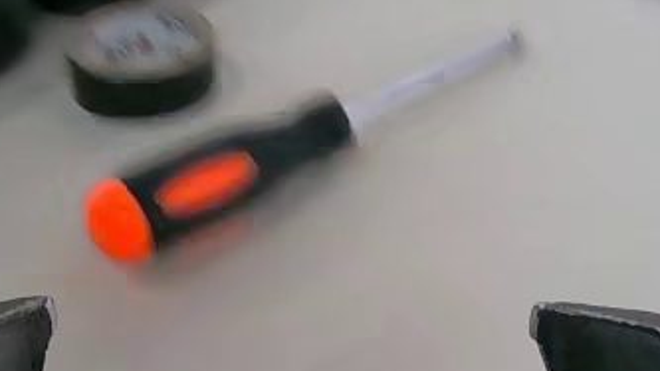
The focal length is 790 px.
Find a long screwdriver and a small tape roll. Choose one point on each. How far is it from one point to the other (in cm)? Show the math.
Long screwdriver: at (141, 211), depth ≈ 19.5 cm
Small tape roll: at (141, 58), depth ≈ 26.9 cm
Offset in the image plane ≈ 6.1 cm
Depth offset = 26.9 − 19.5 = 7.4 cm
Total distance = √(offset in the image plane² + depth offset²) = √(6.1² + 7.4²) = 9.6 cm
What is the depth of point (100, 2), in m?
0.306
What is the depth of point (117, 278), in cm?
20.4
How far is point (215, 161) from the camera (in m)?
0.208
